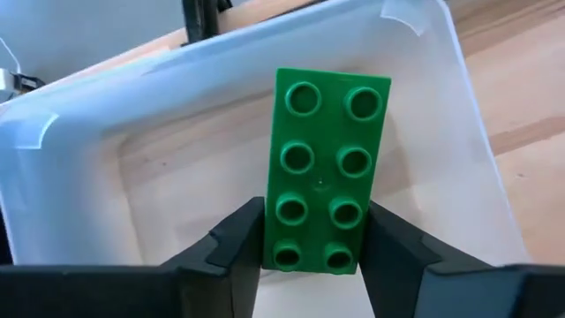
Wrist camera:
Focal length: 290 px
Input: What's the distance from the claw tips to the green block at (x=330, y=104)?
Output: 4.6 centimetres
